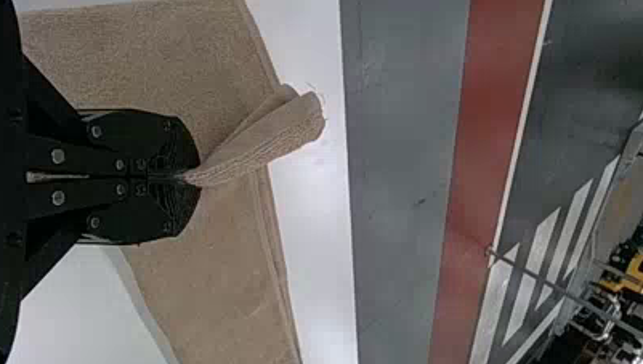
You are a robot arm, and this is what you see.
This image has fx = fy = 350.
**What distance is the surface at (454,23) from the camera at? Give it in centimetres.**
Approx. 176.6 cm

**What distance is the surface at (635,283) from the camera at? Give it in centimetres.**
Approx. 681.4 cm

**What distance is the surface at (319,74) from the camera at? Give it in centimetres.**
Approx. 41.9 cm

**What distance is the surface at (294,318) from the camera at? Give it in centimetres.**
Approx. 55.7 cm

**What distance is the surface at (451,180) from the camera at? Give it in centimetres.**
Approx. 235.6 cm

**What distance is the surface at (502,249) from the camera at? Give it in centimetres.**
Approx. 354.0 cm

